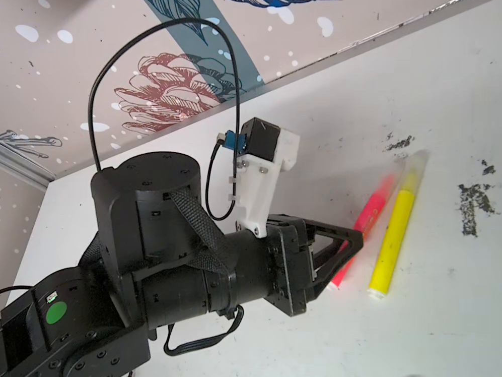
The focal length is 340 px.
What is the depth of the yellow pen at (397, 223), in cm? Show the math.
Physical size ≈ 14.6 cm
Opposite edges: (375, 297), (420, 151)
Apparent size = sqrt((420 - 375)^2 + (297 - 151)^2) = 153 px
Distance = focal length * physical size / apparent size = 340 * 14.6 / 153 = 32.4 cm
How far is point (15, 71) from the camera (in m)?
0.609
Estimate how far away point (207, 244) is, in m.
0.239
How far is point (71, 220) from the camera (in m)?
0.708
